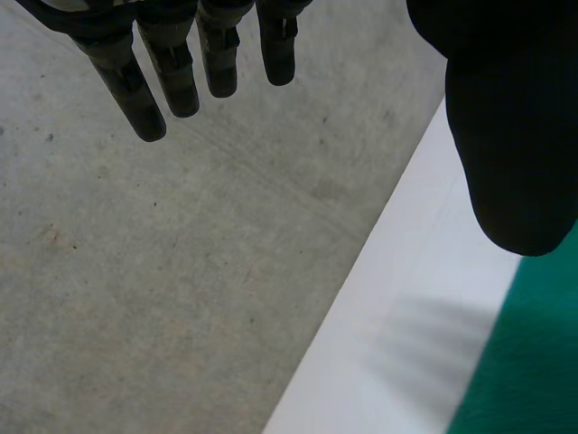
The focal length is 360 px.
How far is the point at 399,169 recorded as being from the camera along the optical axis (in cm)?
63.0

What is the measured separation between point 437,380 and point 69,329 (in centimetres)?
47.1

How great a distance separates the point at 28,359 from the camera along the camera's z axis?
1.549ft

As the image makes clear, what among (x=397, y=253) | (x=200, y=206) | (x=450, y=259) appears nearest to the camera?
(x=450, y=259)

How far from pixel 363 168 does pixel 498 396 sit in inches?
17.08

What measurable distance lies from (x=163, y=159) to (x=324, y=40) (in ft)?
1.141

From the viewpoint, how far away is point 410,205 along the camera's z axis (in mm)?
521

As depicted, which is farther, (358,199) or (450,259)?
(358,199)

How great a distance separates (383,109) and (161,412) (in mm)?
604

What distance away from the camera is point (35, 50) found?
508 mm

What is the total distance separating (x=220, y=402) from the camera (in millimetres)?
524

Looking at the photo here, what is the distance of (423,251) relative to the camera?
16.35 inches

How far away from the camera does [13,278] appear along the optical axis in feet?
1.562

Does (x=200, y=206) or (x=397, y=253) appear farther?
(x=200, y=206)

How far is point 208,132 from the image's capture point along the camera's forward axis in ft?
1.825

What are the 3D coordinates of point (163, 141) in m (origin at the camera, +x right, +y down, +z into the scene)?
(-0.193, -0.120, 0.538)

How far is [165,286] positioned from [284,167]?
25.9 centimetres

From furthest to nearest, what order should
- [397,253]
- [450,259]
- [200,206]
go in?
[200,206]
[397,253]
[450,259]

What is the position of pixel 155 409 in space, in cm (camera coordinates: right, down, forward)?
(-19.2, 27.1, 50.3)

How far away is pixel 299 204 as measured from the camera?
581 mm

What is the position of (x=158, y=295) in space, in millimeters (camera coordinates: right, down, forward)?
(-192, 110, 517)

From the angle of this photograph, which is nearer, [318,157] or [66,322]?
[66,322]

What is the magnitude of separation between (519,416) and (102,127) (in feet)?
1.892
